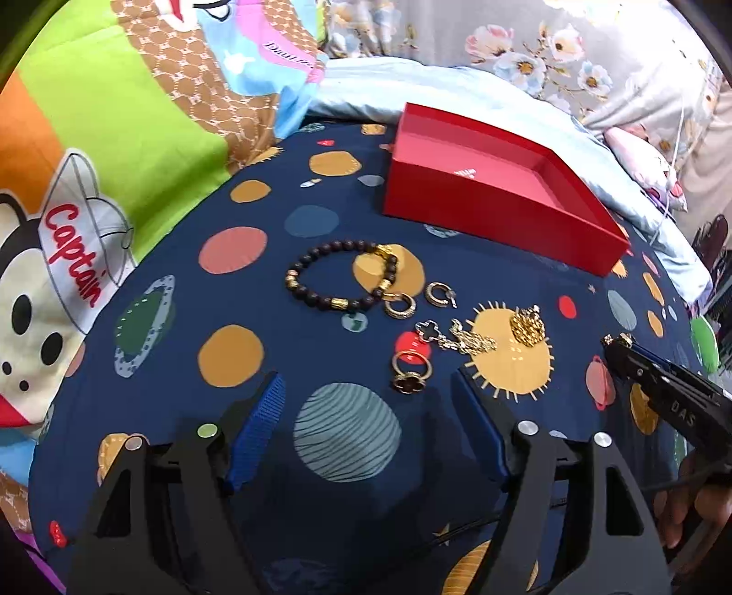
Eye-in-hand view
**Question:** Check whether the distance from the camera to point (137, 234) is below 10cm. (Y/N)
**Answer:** N

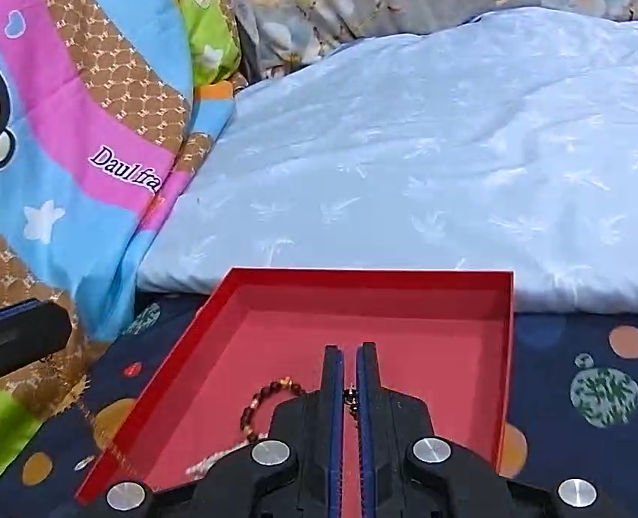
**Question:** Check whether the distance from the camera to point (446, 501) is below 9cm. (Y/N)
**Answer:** Y

